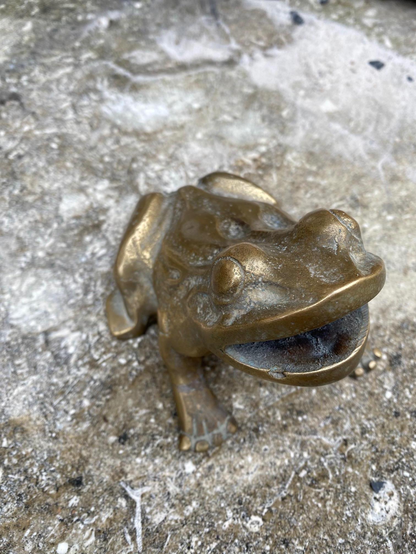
What's the depth to the brass frog sculpture?

approx. 228 millimetres

For this photo, is the spot at pixel 396,359 or the spot at pixel 363,320 closer to the camera?

the spot at pixel 363,320

Work out which of the spot at pixel 196,216 and the spot at pixel 336,286 is closer to the camera.

the spot at pixel 336,286

